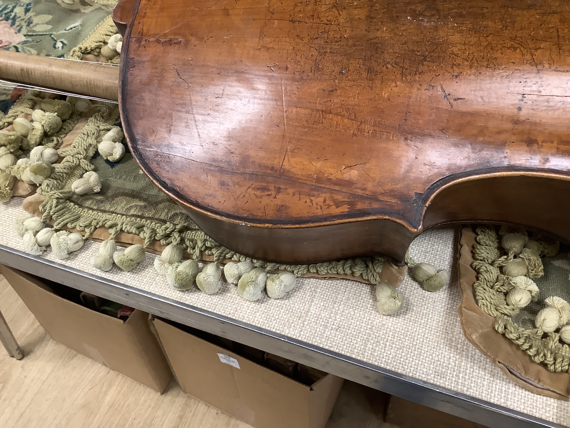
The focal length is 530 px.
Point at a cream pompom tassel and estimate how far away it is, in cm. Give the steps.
Position in the image: (430, 277)
Edges: (412, 268), (446, 283)
Size in the image = sqrt((446 - 412)**2 + (283 - 268)**2) = 37 px
True size ~ 3.5 cm
Distance from the camera = focal length * true size / size in the image = 530 * 3.5 / 37 = 50.1 cm
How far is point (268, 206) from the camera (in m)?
0.428
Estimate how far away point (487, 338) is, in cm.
46.3
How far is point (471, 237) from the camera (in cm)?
52.4
